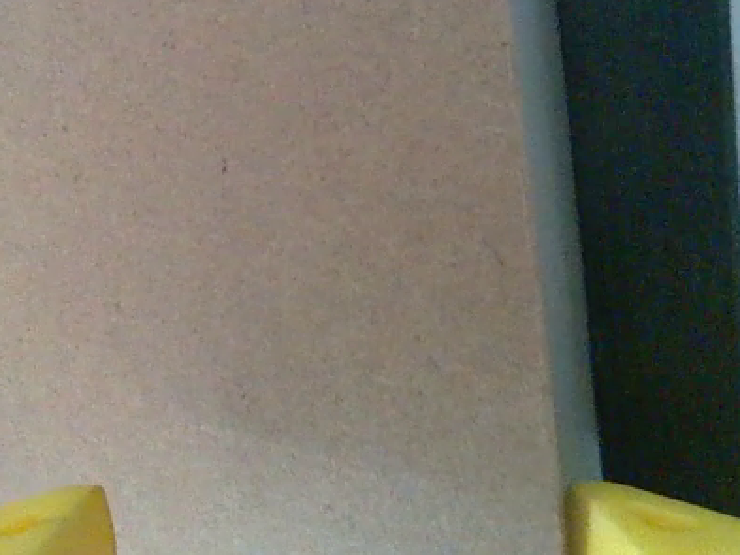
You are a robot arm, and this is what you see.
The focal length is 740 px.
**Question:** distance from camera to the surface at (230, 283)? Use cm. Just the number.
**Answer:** 12.1

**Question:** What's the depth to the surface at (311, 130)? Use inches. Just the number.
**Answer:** 4.3

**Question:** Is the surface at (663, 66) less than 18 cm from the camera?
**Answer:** Yep.

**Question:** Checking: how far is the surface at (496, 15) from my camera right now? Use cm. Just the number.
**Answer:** 9.3

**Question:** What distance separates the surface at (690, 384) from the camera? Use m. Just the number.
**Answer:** 0.104

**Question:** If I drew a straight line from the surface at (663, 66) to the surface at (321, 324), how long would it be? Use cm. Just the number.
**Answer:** 5.9

